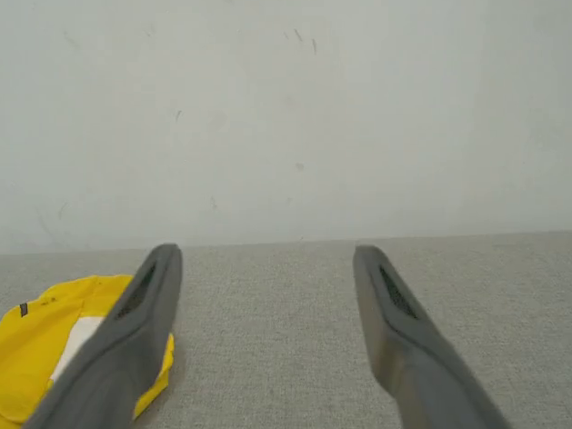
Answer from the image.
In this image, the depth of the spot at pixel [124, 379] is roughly 8 cm.
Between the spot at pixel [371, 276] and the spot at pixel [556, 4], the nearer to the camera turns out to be the spot at pixel [371, 276].
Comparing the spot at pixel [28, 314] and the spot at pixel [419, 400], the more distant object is the spot at pixel [28, 314].
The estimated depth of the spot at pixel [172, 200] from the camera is 64 cm.
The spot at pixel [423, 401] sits 7 cm from the camera.
